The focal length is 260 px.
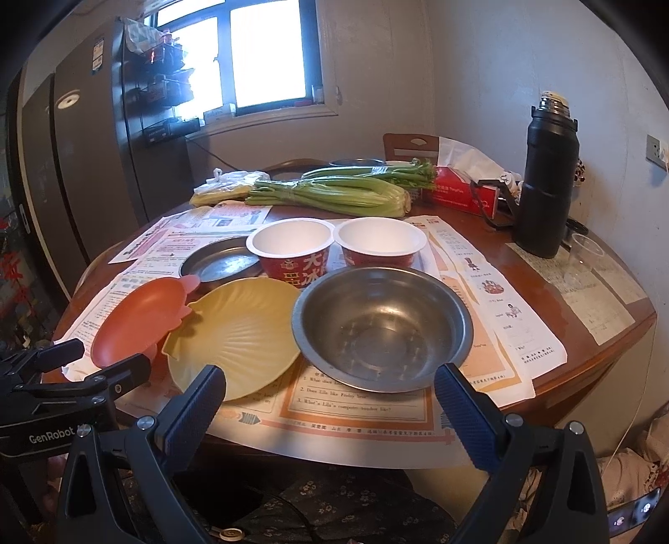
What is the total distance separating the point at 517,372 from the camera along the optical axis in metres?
0.184

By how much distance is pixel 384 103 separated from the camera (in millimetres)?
1194

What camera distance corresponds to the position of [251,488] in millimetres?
238

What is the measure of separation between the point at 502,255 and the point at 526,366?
228 mm

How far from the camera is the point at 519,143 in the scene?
66.3 cm

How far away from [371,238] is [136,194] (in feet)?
3.467

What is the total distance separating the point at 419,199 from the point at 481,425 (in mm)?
568

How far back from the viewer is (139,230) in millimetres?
584

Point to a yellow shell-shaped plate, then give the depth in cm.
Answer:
(234,335), 24.1 cm

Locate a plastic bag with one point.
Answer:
[230, 184]

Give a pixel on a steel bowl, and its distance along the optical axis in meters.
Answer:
(383, 331), 0.242 meters

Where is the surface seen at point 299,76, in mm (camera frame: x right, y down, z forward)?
(-196, -1311, 1142)

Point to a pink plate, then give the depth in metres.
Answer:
[134,318], 0.261 metres

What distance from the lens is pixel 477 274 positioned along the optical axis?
0.311m

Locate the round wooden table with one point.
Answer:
[586,335]

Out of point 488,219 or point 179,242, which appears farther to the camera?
point 179,242

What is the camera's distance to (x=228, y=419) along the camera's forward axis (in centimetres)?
17.2

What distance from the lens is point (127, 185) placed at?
731 millimetres

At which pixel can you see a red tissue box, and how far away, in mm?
[464,193], 473 mm

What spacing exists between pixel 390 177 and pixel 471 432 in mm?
527

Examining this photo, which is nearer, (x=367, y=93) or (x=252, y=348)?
(x=252, y=348)

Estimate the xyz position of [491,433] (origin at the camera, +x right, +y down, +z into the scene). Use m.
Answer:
(0.050, 0.045, 0.060)

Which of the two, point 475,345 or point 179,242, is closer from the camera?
point 475,345
